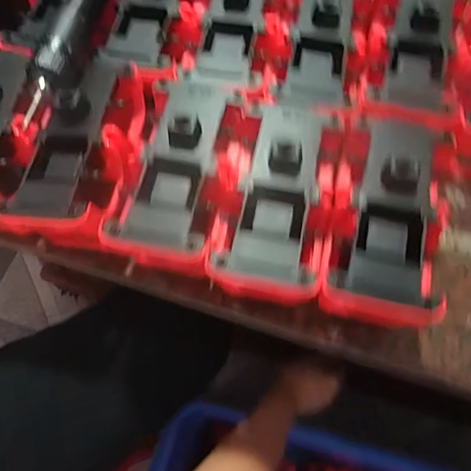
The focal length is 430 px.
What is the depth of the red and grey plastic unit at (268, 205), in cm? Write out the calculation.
Edges: (293, 107), (258, 299)
Real span ≈ 14.0 cm
Span in the image = √((293 − 258)² + (299 − 107)²) = 195 px
Depth = focal length × real span / span in the image = 430 × 14.0 / 195 = 30.9 cm
